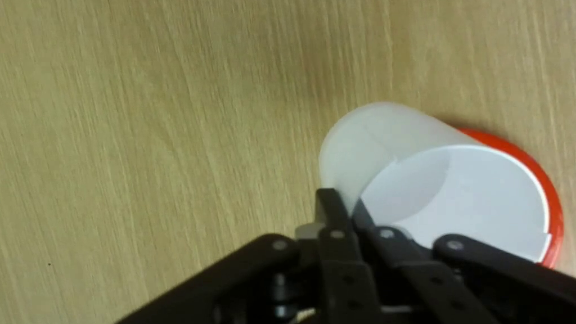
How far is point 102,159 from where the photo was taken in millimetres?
316

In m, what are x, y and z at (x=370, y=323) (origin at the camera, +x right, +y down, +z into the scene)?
(0.016, 0.032, 0.082)

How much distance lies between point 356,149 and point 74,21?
24.7 cm

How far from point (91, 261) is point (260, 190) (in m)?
0.159

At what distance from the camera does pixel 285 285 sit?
4.75 inches

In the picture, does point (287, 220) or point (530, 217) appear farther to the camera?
point (287, 220)

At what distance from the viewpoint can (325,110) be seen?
0.941ft

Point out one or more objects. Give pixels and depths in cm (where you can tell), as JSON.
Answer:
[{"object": "plate", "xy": [553, 198]}, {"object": "cup", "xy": [469, 188], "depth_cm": 19.1}]

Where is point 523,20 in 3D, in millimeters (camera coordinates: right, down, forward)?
(143, -86, 262)

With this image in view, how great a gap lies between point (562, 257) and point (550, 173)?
58 mm

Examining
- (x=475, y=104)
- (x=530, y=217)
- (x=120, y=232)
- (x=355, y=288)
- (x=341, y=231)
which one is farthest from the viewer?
(x=120, y=232)

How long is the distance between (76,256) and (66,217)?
3.5 cm

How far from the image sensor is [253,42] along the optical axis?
0.284 metres

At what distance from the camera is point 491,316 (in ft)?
0.284

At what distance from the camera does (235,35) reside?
28.5 cm

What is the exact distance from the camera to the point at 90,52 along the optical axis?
0.988ft

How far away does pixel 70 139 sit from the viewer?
31.7cm

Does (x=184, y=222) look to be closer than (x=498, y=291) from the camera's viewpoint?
No
